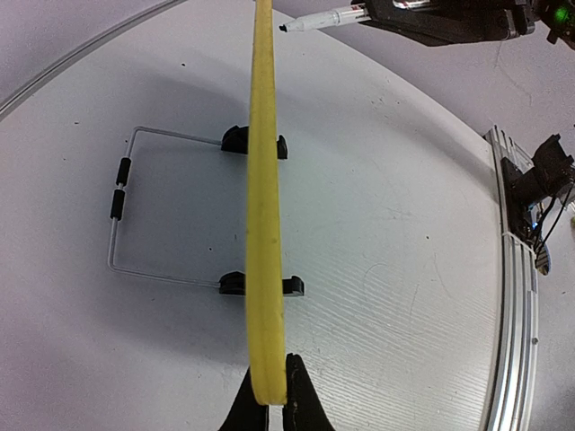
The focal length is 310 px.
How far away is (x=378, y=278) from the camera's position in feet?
1.02

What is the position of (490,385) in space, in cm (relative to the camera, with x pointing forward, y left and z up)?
(28.1, -26.8, -22.4)

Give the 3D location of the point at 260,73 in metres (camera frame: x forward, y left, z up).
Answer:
(0.074, 0.005, 0.036)

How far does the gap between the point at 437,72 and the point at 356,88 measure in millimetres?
233

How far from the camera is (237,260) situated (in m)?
0.28

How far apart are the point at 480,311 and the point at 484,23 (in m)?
0.35

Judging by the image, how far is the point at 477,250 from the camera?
384 mm

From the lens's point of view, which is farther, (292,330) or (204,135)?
(204,135)

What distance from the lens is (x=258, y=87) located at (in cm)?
7.1

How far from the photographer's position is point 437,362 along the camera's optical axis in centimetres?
28.0

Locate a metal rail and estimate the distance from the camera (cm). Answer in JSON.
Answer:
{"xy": [514, 296], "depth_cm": 35.2}

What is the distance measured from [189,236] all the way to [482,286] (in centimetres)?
38.3

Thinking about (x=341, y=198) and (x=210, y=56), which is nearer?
(x=341, y=198)

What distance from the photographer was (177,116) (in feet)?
1.11

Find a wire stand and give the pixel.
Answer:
[119, 205]

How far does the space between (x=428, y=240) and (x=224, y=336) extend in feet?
0.90

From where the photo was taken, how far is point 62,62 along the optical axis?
336 mm

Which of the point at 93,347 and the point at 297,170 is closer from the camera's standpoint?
the point at 93,347

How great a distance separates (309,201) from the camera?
33.2cm
